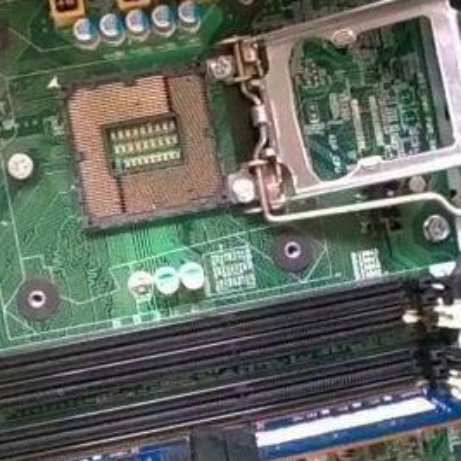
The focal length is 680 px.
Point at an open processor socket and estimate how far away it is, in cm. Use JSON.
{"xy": [140, 149], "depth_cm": 19.5}
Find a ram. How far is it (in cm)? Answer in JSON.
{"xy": [354, 420], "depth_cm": 17.7}
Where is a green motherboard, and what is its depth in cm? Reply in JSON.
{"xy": [19, 252], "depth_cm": 19.4}
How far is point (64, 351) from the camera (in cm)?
19.0
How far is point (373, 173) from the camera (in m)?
0.184
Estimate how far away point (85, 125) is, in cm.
19.3
